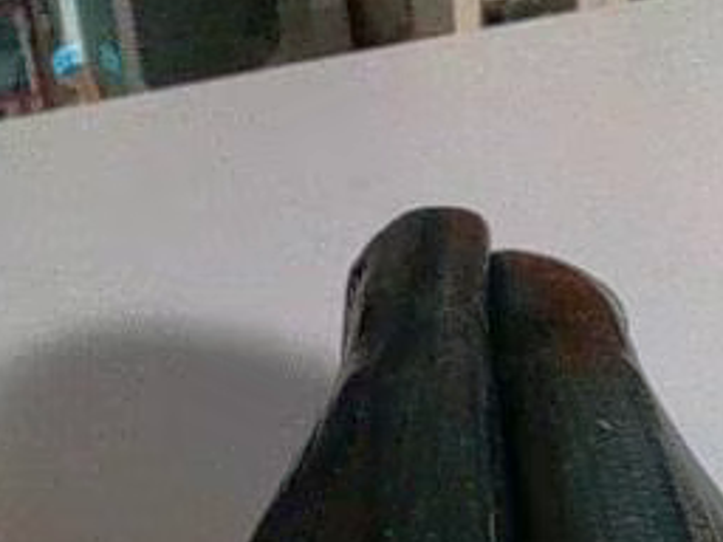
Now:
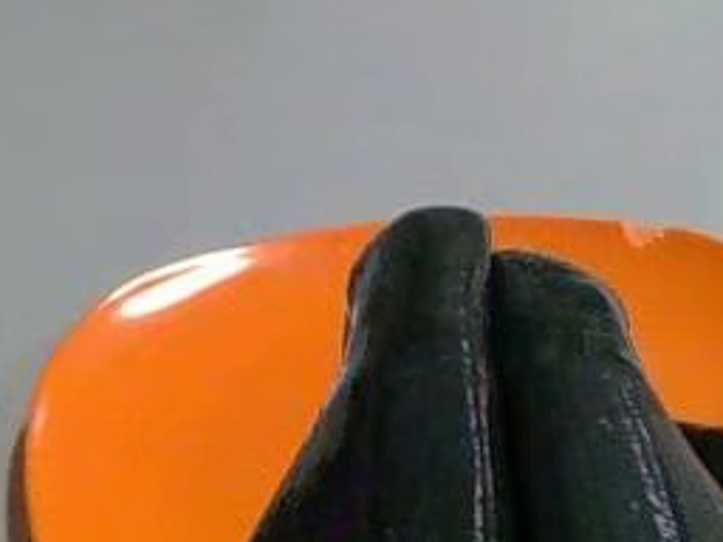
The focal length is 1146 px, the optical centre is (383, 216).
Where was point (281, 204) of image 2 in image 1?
hidden
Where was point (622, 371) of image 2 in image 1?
on the gripper
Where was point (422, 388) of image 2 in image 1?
on the gripper
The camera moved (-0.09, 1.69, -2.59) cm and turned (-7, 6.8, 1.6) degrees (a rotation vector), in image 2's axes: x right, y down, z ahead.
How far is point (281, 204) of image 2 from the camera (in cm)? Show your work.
In image 1: hidden, so can't triangulate
Estimated depth ≈ 41.5 cm
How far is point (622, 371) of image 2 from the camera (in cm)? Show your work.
In image 1: it moves with the camera, so can't triangulate
Estimated depth ≈ 7.6 cm
